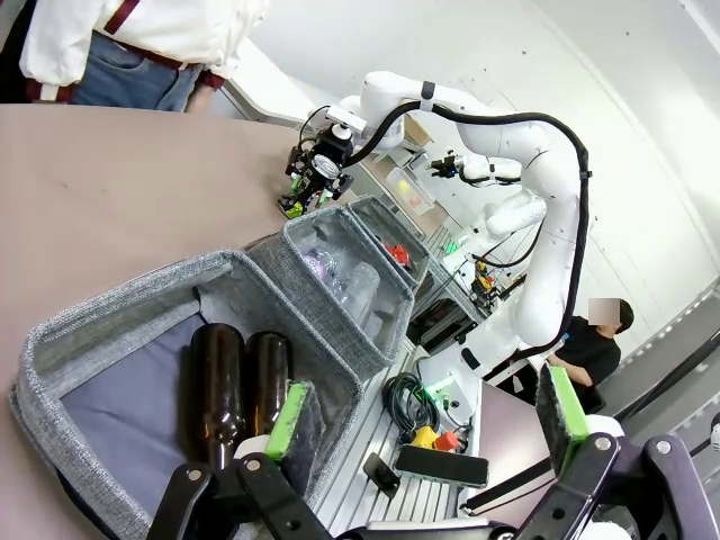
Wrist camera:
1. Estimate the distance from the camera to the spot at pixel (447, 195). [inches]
110.2
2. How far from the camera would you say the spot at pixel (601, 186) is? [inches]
92.1
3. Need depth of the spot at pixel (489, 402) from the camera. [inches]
45.3
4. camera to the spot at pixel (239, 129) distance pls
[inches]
34.1
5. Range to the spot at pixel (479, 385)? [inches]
38.8
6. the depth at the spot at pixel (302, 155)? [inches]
30.7
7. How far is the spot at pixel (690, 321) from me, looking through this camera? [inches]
89.4
